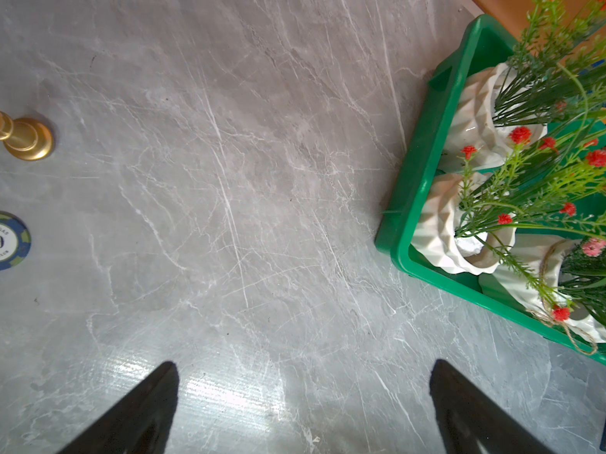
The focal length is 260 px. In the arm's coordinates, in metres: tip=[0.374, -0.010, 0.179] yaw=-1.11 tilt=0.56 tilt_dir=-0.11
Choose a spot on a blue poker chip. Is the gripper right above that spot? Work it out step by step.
Blue poker chip: at (8, 244)
Spot straight below the gripper: (252, 283)
Gap right in the picture ≈ -0.180 m
Gap up in the picture ≈ 0.040 m
Picture right, in the arm's axes = (cos(yaw), sin(yaw)) = (cos(-1.11), sin(-1.11)) = (0.445, -0.896)
Picture up, in the arm's axes = (-sin(yaw), cos(yaw)) = (0.896, 0.445)
Move = gap right · picture right + gap up · picture up = -0.180 · (0.445, -0.896) + 0.040 · (0.896, 0.445) = (-0.044, 0.179) m
Goal = tip + move = (0.374, -0.010) + (-0.044, 0.179) = (0.330, 0.169) m
Distance to move = √((-0.044)² + 0.179²) = 0.184 m
Lined up (within 0.02 m)? 0.184 ≥ 0.02, so no
